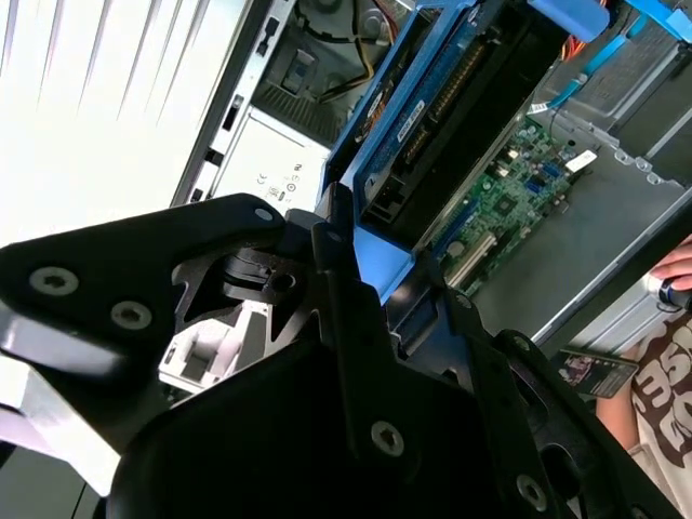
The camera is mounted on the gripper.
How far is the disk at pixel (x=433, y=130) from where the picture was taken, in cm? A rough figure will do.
approx. 14cm

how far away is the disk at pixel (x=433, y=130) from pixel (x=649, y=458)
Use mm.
approx. 893mm

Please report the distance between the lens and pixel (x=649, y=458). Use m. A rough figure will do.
approx. 0.75m

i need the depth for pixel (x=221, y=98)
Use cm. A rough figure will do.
approx. 29cm

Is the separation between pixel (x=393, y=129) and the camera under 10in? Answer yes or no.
yes

